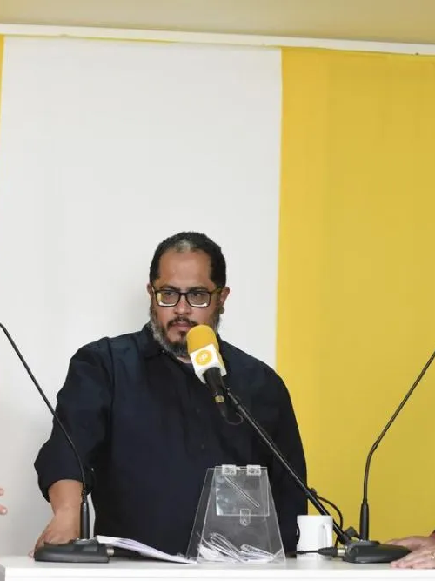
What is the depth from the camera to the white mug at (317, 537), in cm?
267.6
